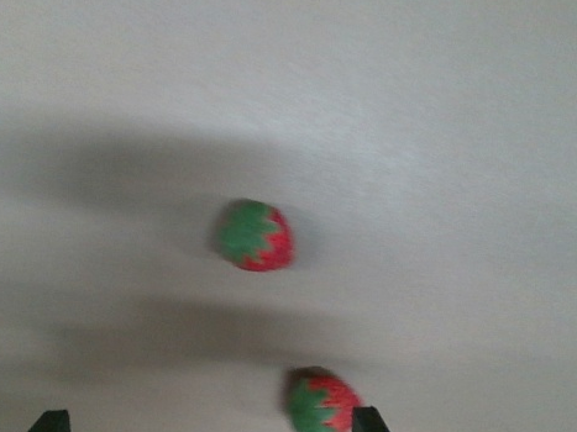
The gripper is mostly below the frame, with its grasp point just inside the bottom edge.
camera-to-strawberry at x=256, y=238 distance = 203 mm.
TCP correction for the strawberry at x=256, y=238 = 16 mm right and 57 mm up.
